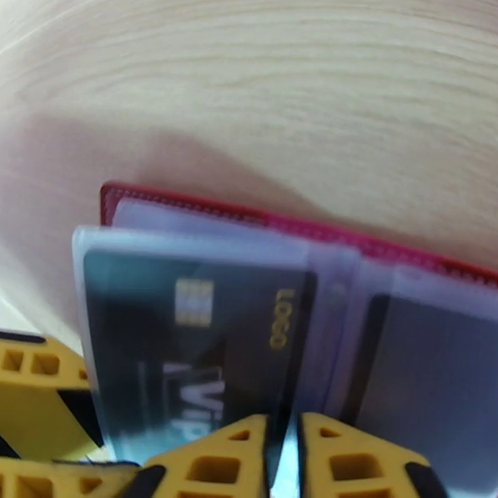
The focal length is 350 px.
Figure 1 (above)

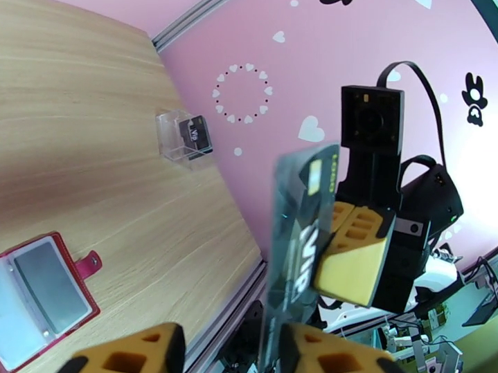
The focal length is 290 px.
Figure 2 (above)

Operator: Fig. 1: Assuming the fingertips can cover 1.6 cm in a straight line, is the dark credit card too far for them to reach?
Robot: Yes
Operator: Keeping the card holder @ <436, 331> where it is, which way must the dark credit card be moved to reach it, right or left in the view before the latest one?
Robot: Right
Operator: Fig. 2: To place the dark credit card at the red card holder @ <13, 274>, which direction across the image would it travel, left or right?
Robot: Left
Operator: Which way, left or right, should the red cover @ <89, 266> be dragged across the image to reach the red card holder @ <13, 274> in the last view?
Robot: Left
